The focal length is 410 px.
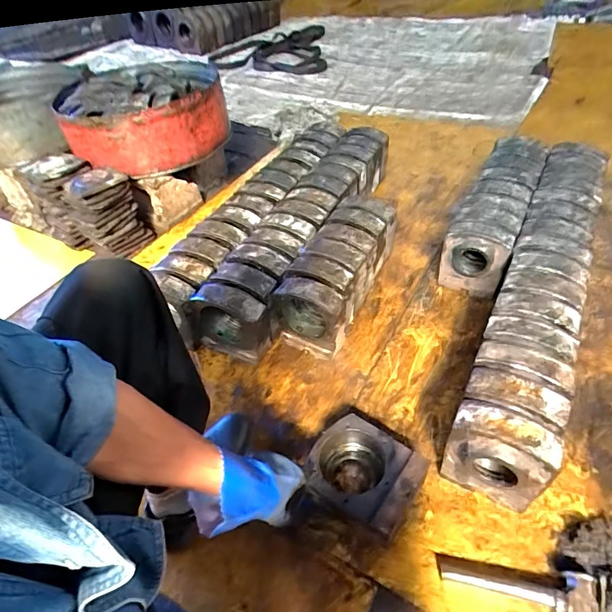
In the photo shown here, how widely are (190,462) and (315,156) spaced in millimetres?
971

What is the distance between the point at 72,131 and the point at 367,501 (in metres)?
1.31

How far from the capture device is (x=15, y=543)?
0.710 feet

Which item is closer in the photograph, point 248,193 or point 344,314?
point 344,314

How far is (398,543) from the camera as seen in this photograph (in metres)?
0.73

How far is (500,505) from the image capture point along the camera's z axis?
2.470 ft

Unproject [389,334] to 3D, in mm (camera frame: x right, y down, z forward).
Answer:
(214, 74, 1057)

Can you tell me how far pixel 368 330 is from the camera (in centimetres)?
107.8

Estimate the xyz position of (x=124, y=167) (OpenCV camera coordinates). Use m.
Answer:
(-0.553, -0.421, 1.258)

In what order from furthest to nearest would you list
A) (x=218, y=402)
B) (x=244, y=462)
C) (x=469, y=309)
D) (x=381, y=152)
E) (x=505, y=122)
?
(x=505, y=122), (x=381, y=152), (x=469, y=309), (x=218, y=402), (x=244, y=462)

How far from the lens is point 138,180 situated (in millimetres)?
1283

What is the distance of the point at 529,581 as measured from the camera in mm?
658

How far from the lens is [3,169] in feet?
4.72

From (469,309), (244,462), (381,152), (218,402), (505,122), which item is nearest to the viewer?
(244,462)

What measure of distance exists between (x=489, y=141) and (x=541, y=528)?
1167 millimetres

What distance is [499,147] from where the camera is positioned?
1.15 meters

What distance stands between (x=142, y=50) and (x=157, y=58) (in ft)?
0.31

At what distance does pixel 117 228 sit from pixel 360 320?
2.654 feet

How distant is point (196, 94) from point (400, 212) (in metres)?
0.72

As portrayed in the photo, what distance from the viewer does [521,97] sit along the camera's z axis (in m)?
1.47

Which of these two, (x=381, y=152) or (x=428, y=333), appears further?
(x=381, y=152)

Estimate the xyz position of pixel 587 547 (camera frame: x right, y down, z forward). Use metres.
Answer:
(0.459, 0.393, 0.674)

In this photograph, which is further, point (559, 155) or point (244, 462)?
point (559, 155)
